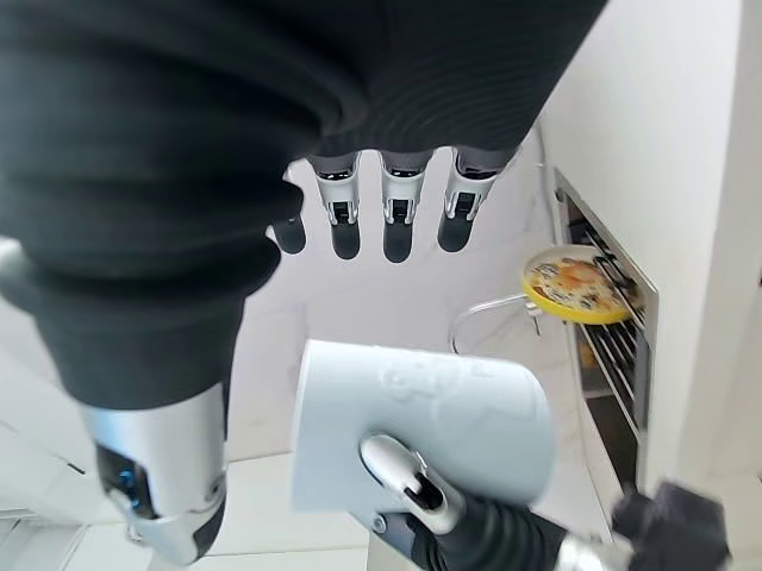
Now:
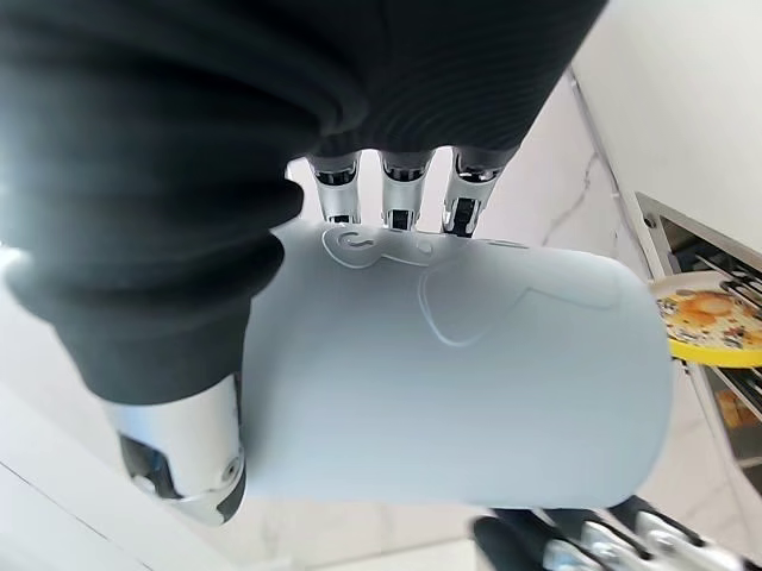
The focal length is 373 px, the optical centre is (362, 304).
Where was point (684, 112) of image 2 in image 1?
[593, 114]
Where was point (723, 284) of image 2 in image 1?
[594, 258]
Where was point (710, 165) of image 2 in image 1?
[600, 164]
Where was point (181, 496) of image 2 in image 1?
on the gripper
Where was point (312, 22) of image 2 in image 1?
on the gripper
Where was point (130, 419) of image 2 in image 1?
on the gripper
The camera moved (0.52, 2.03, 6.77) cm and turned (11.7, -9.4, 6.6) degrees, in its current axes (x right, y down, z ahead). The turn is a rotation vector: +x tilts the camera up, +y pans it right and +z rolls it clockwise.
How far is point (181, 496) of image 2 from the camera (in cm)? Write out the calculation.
Same point in image 1: it moves with the camera, so can't triangulate
Depth by eye ≈ 8.8 cm
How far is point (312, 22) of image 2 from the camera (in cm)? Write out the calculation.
Same point in image 1: it moves with the camera, so can't triangulate
Depth by eye ≈ 5.2 cm
